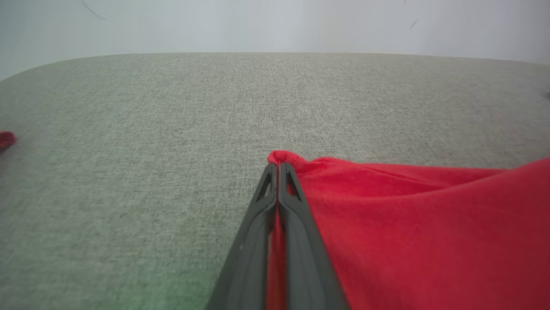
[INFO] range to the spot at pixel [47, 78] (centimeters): 19.3
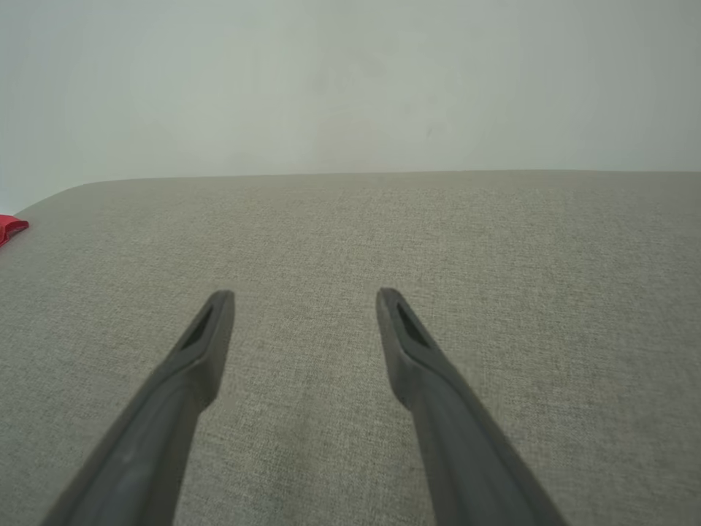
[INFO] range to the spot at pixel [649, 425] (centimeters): 14.9
